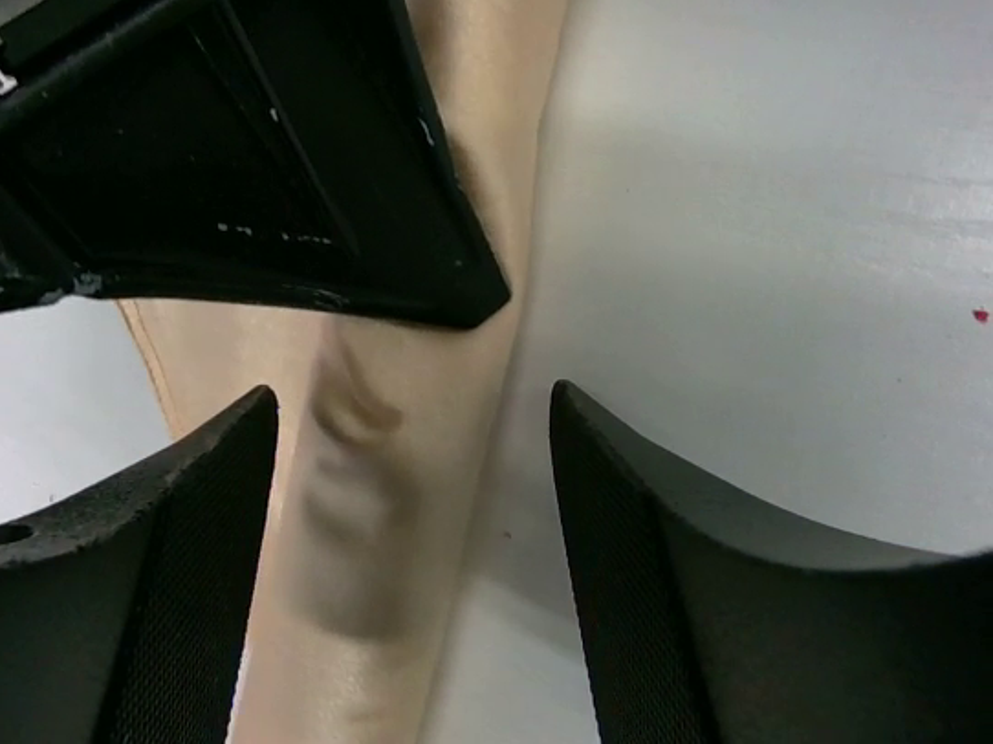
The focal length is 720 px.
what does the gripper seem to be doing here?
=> reaching for or handling the tan fabric-like strip
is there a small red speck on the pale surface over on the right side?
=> Yes, there's a small red speck near the right edge.
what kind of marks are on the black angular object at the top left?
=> small pale scuffs and chips
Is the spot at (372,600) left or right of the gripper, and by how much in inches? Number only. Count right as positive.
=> -0.3
